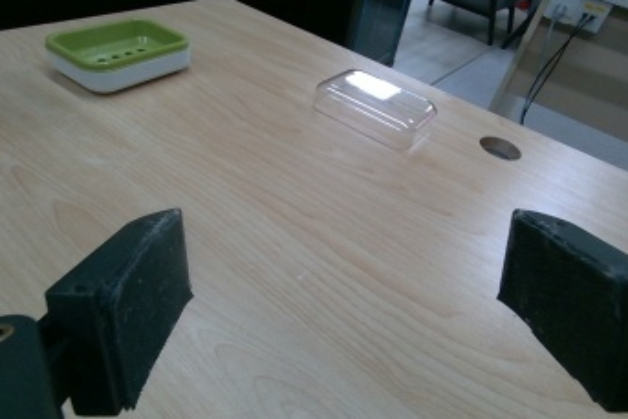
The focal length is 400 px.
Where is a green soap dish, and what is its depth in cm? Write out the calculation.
Location: (145, 53)
Endpoints: (55, 67), (187, 43)
Size in the image = √((187 - 55)² + (67 - 43)²) = 134 px
Actual size ≈ 13.7 cm
Depth = focal length · actual size / size in the image = 400 · 13.7 / 134 = 40.9 cm
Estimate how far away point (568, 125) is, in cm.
150.2
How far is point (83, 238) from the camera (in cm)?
27.3
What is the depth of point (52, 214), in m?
0.285
